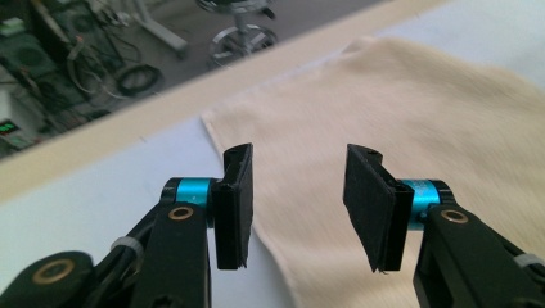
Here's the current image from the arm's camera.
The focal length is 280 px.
In terms of depth, which comes first from the camera: the point at (x=41, y=158) or the point at (x=261, y=180)? Answer: the point at (x=261, y=180)
In terms of depth, which comes first from the camera: the point at (x=248, y=44) or the point at (x=518, y=130)? Answer: the point at (x=518, y=130)
In terms of depth, which comes first from the camera: the point at (x=165, y=71) or the point at (x=156, y=135)? Answer: the point at (x=156, y=135)
Compute the depth of the point at (x=491, y=48) in camera coordinates. Measure in cm. Answer: about 34.2 centimetres
Can you measure the point at (x=41, y=158) to the point at (x=165, y=71)? Measure in cm. Answer: about 119.6 centimetres
